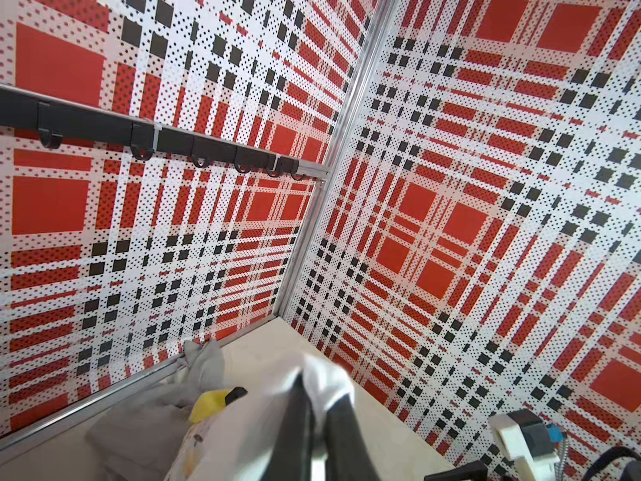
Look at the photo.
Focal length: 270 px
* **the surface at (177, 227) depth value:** 48.7 centimetres
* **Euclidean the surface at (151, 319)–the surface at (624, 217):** 91.0 centimetres
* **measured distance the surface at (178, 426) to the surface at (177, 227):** 32.7 centimetres
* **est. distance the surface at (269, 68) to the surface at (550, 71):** 53.2 centimetres
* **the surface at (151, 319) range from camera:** 54.7 centimetres
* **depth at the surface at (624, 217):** 48.6 centimetres
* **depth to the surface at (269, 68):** 47.5 centimetres
